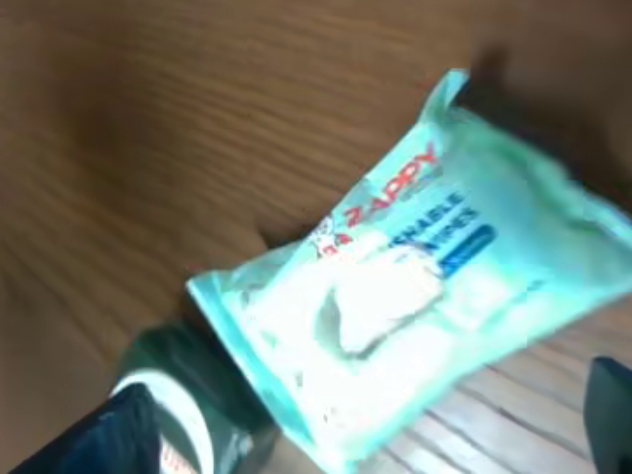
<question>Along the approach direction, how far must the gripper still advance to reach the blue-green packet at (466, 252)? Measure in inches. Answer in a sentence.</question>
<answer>The forward distance from the fingertips along the gripper's pointing direction to the blue-green packet at (466, 252) is 2 inches.</answer>
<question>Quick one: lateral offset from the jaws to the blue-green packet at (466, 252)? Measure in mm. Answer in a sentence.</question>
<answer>To be in line with the blue-green packet at (466, 252), the fingertips should slide 29 millimetres to the right.</answer>
